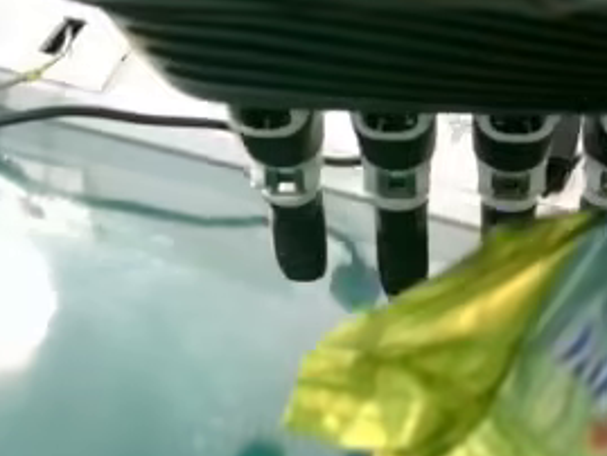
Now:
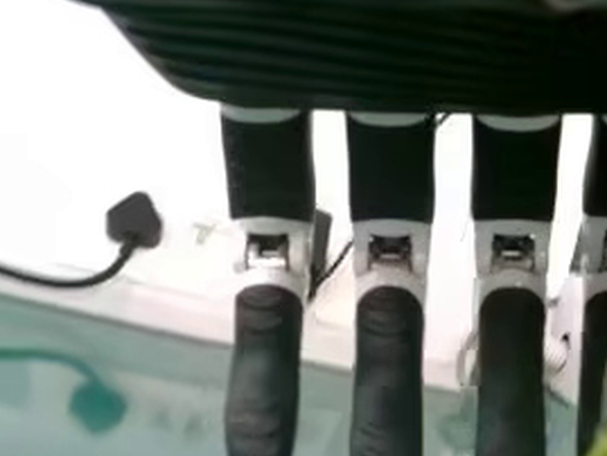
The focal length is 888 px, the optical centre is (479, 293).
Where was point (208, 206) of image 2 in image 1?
hidden
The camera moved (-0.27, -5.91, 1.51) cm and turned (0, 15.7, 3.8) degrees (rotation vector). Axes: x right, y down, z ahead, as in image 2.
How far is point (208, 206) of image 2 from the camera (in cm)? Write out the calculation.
Same point in image 1: hidden, so can't triangulate
Depth ≈ 57.2 cm
